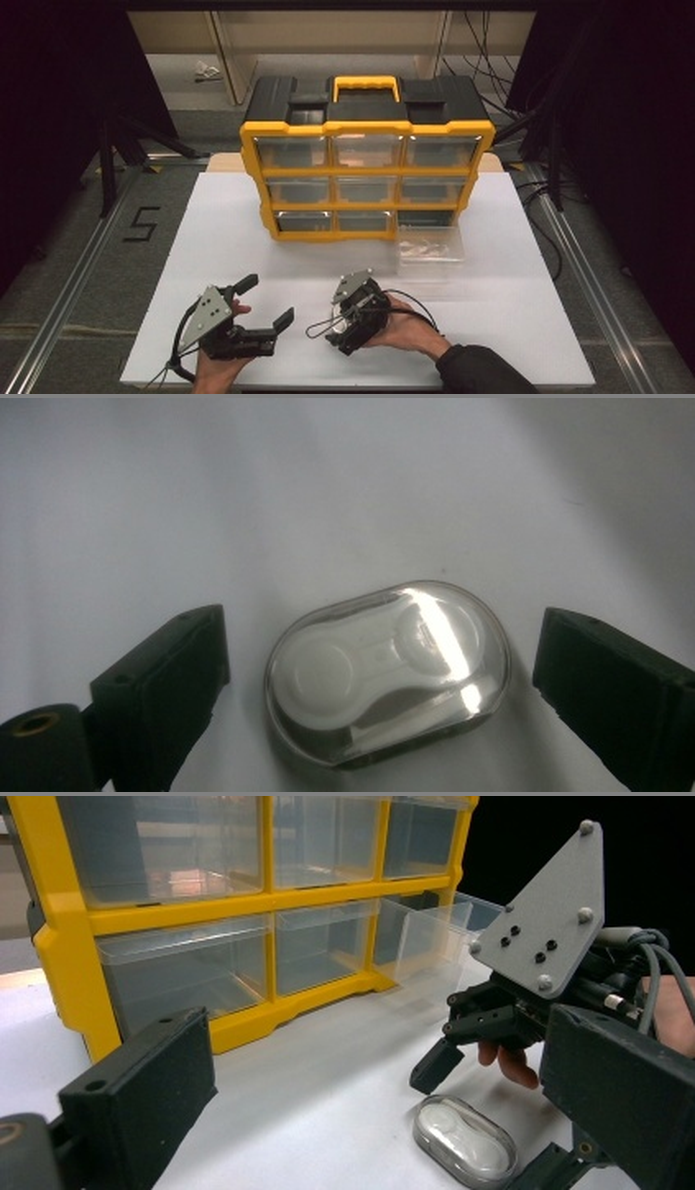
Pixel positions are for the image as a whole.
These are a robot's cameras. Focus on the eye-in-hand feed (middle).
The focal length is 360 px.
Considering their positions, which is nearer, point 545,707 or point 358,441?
point 545,707

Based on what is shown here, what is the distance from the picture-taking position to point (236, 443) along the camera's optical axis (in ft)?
0.455

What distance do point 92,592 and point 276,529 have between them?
2.56 inches

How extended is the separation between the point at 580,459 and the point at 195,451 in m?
0.146

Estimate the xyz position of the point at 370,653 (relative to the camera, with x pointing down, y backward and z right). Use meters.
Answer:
(0.015, -0.091, 0.006)

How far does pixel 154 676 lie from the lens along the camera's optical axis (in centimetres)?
6.0

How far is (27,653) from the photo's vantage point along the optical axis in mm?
113

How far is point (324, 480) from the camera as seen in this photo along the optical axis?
0.432 ft

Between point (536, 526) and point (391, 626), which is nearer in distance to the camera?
point (391, 626)

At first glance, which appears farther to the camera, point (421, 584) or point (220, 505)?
point (220, 505)

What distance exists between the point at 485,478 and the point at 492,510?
0.014m

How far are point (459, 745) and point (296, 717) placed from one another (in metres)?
0.048

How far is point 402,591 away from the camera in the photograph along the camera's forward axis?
0.325ft

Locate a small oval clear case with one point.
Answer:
(387,672)

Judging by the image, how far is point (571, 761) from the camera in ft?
0.321

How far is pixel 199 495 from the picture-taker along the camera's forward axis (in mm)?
131

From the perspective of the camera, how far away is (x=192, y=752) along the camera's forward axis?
10.1cm

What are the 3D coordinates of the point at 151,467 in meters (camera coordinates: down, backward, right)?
(-0.049, -0.136, -0.075)
